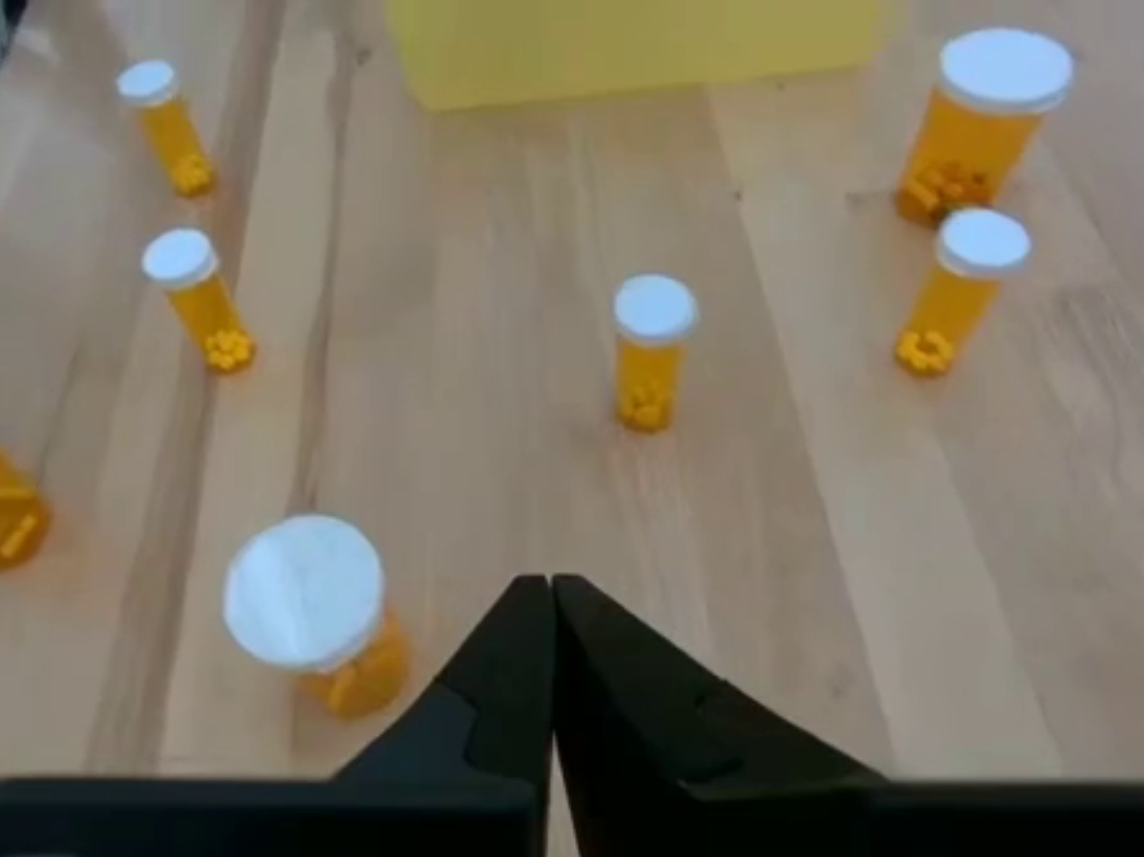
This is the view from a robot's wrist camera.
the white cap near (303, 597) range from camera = 0.228 m
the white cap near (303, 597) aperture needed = 0.046 m
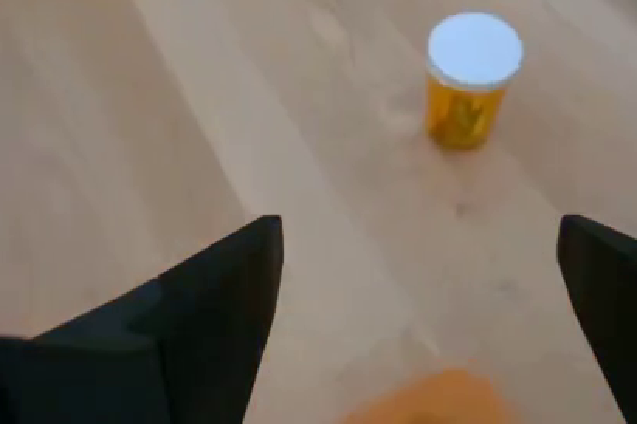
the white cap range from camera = 0.236 m
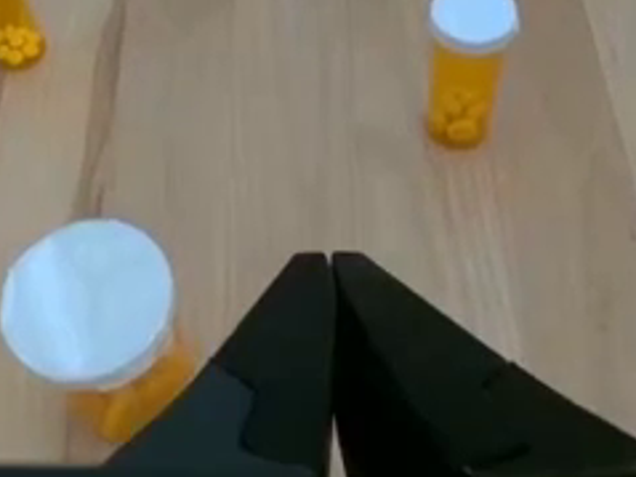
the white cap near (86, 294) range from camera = 0.219 m
